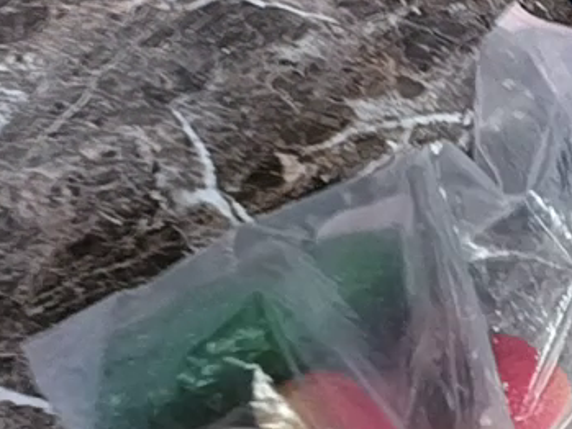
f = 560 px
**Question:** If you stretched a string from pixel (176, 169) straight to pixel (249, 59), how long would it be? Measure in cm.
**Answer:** Roughly 7.3 cm in a straight line.

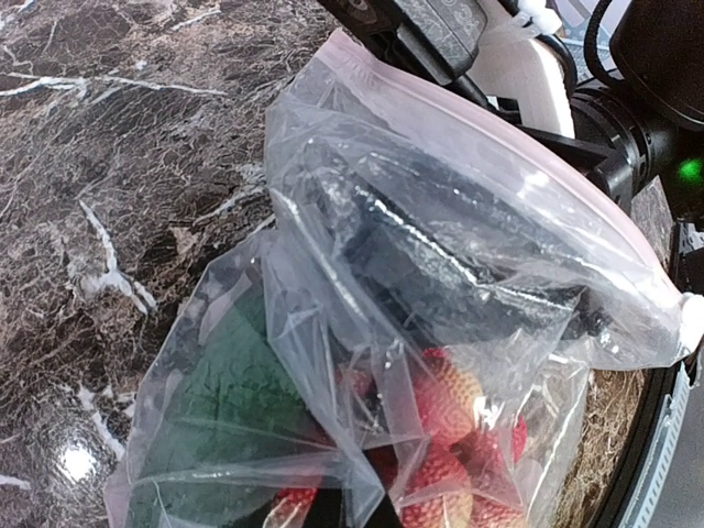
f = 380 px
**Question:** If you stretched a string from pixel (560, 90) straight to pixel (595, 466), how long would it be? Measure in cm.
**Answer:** Roughly 29.4 cm in a straight line.

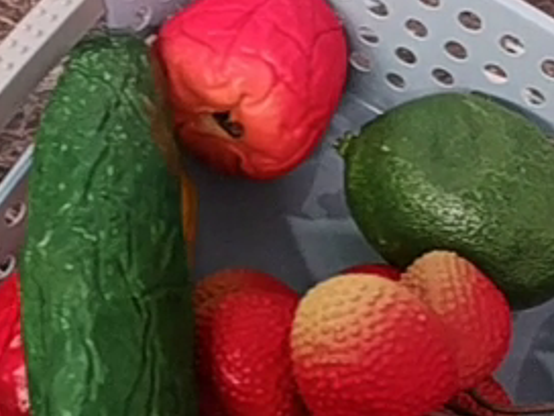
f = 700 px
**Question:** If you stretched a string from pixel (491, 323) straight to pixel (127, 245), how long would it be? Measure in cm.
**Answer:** Roughly 9.4 cm in a straight line.

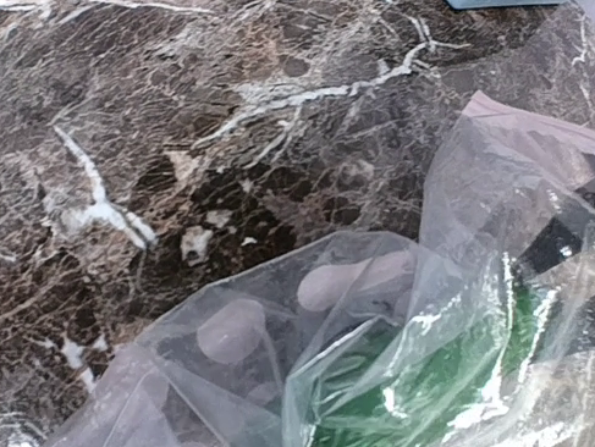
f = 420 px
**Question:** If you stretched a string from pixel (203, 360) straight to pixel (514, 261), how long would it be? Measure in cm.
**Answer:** Roughly 14.1 cm in a straight line.

